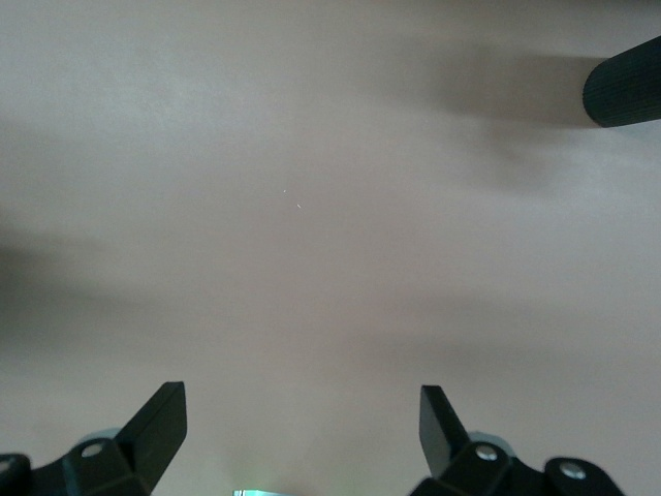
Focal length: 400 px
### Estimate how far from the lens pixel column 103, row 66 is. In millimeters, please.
Approximately 550 mm

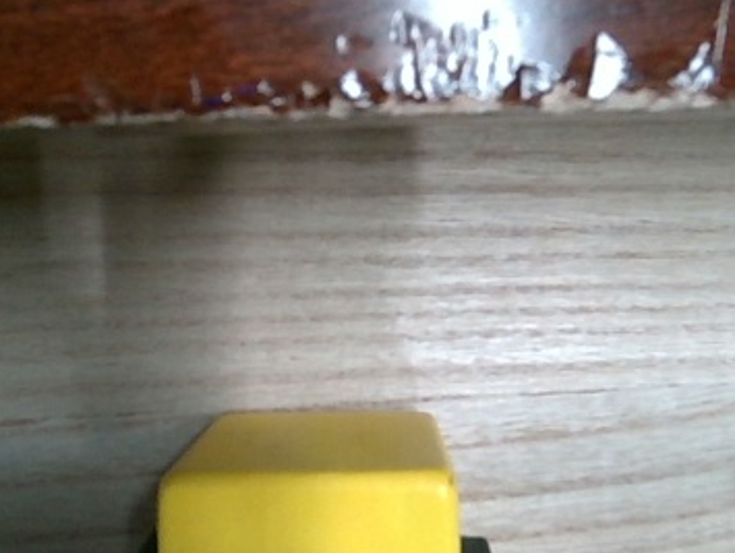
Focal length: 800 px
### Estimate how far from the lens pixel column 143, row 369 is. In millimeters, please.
Approximately 175 mm

